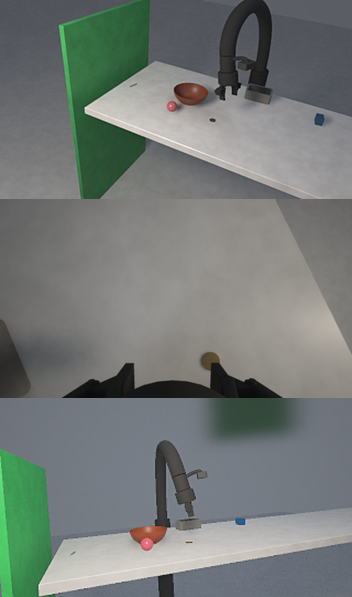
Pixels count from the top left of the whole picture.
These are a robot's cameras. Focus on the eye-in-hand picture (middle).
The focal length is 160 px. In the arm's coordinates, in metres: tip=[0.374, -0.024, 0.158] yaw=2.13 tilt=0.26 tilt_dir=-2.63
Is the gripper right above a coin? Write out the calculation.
Coin: pixel (209, 359)
Spot straight below the gripper: (171, 350)
Gap right in the image ~ 0.053 m
Gap up in the image ~ -0.012 m
Image right, in the arm's axes = (cos(yaw), sin(yaw)) = (cos(2.13), sin(2.13)) = (-0.531, 0.848)
Image up, in the arm's axes = (-sin(yaw), cos(yaw)) = (-0.848, -0.531)
Move = gap right * image right + gap up * image up = 0.053 * (-0.531, 0.848) + (-0.012) * (-0.848, -0.531) = (-0.018, 0.051) m
New position = tip + move = (0.374, -0.024) + (-0.018, 0.051) = (0.356, 0.027) m
Distance to move = sqrt((-0.018)**2 + 0.051**2) = 0.054 m
Lined up (within 0.02 m)? 0.054 >= 0.02, so no
